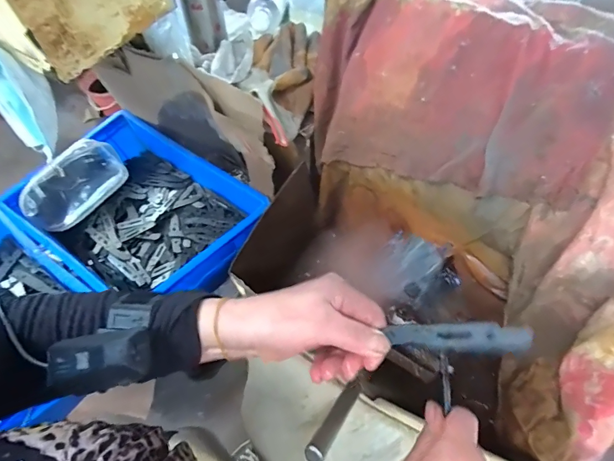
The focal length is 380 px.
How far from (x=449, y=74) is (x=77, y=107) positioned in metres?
1.976

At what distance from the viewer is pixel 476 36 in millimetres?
427

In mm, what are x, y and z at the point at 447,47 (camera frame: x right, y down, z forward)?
(163, -211, 432)

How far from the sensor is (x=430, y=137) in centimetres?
45.5

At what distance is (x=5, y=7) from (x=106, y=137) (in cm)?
41.0

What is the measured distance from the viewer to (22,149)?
5.833ft

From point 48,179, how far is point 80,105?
1395 mm

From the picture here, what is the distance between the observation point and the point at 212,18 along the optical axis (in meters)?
0.638

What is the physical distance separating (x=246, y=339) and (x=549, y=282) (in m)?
0.392

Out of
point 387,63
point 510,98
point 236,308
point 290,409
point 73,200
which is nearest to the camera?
point 236,308

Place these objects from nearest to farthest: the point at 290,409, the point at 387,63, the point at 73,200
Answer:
the point at 387,63 < the point at 290,409 < the point at 73,200

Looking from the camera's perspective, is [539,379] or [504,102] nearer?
[504,102]

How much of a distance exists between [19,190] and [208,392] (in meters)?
0.803

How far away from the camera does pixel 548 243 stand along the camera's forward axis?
0.442m

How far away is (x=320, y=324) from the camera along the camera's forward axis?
0.270 m

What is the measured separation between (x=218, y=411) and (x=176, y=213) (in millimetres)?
698

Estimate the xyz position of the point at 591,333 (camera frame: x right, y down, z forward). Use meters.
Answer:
(0.338, 0.123, 0.435)

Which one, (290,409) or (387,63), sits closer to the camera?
(387,63)

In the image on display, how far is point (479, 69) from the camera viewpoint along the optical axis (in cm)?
43.0

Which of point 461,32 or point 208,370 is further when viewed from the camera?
point 461,32

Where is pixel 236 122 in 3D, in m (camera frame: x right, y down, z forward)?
(-0.101, -0.157, 0.555)

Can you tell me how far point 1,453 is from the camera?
22.3 centimetres

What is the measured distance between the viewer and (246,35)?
0.632 metres
